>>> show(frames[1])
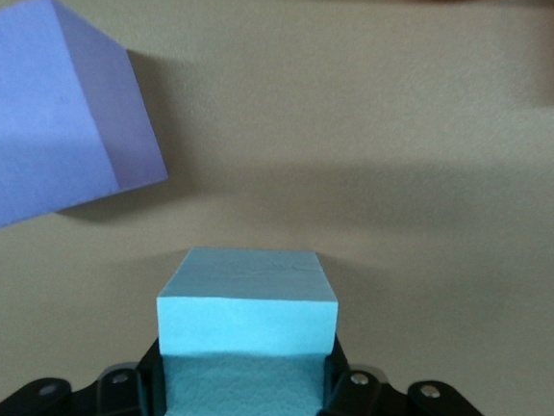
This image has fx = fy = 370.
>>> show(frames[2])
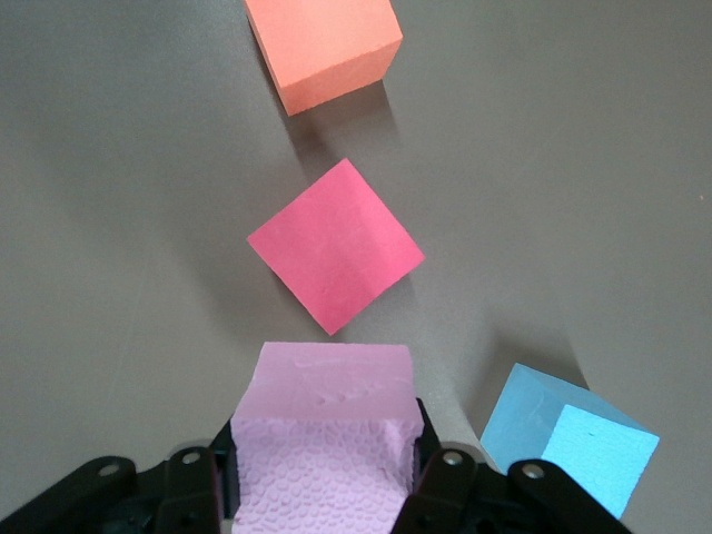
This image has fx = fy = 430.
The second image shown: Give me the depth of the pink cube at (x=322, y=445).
about 5.3 in
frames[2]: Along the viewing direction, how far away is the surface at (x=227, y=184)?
about 9.8 in
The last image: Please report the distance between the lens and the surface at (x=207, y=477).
about 4.1 in
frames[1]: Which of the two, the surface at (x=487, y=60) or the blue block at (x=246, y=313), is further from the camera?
the surface at (x=487, y=60)
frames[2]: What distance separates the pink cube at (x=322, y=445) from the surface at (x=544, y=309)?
about 7.7 in
